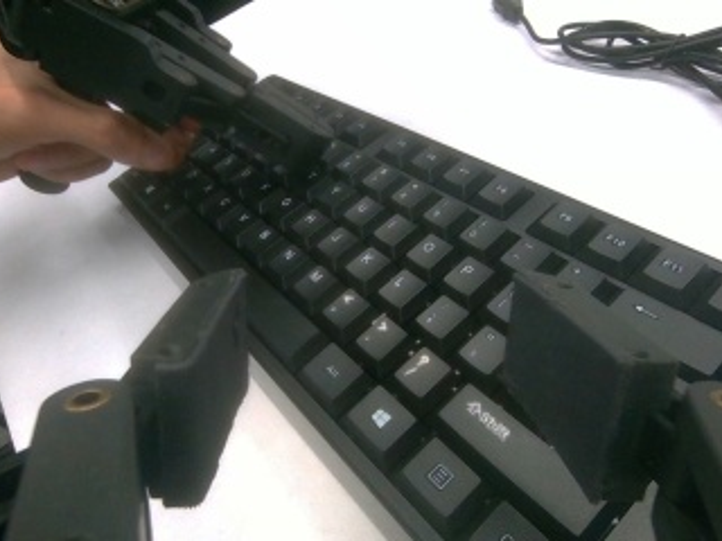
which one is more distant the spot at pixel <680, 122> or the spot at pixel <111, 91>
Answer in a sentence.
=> I'd go with the spot at pixel <680, 122>.
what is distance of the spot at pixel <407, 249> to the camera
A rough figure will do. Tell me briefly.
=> Roughly 195 millimeters from the viewpoint.
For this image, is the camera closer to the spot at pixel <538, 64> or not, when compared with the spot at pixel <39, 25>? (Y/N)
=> N
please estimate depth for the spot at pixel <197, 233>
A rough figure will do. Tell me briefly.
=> Looks like 229 millimeters.
